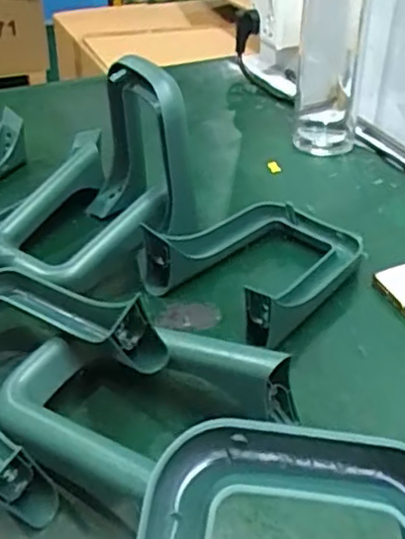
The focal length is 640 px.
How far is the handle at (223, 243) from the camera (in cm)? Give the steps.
Edges: (138, 261), (361, 260)
Physical size: about 18.1 cm
Size in pixels = sqrt((361 - 138)^2 + (261 - 260)^2) = 223 px
Depth = focal length * physical size / size in pixels = 640 * 18.1 / 223 = 51.9 cm
